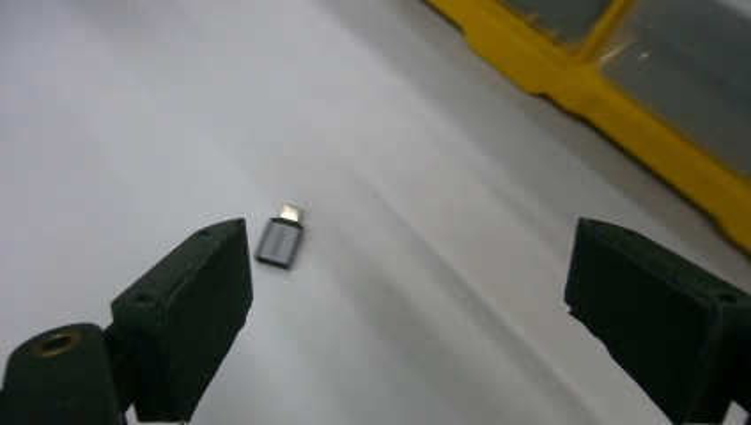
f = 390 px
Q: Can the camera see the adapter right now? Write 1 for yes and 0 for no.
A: 1
